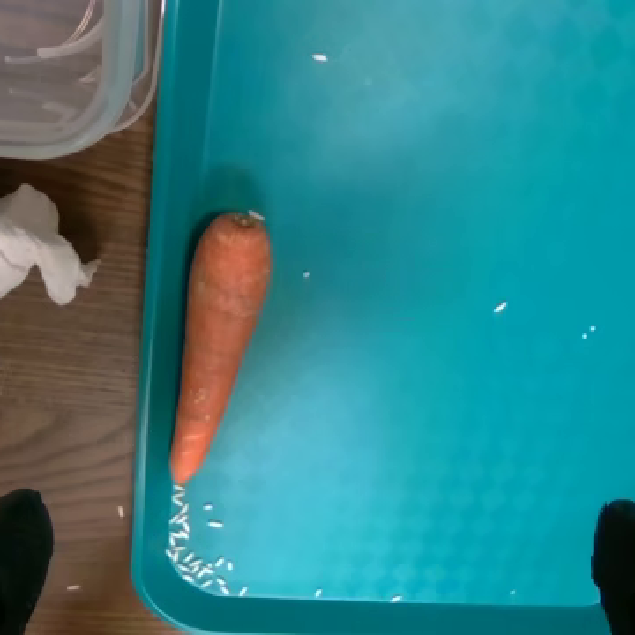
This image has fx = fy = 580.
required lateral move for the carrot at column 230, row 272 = left
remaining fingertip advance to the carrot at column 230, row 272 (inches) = 4.9
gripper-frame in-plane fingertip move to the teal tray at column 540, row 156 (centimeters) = right: 8.8; up: 3.0
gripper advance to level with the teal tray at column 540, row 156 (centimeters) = 16.5
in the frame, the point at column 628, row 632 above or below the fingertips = below
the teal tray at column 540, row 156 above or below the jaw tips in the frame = above
